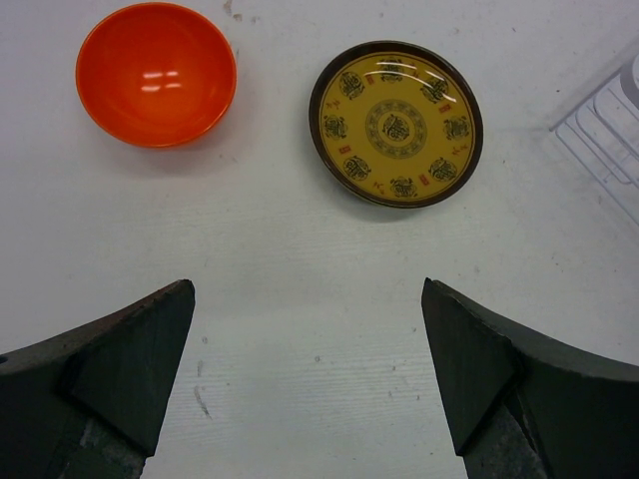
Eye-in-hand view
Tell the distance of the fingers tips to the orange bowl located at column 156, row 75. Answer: 0.257m
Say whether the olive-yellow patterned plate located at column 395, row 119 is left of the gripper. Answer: No
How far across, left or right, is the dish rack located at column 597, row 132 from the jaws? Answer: Right 0.276m
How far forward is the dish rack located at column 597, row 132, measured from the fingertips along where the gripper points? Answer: 0.249m
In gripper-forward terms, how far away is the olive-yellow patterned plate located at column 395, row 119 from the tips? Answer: 0.224m
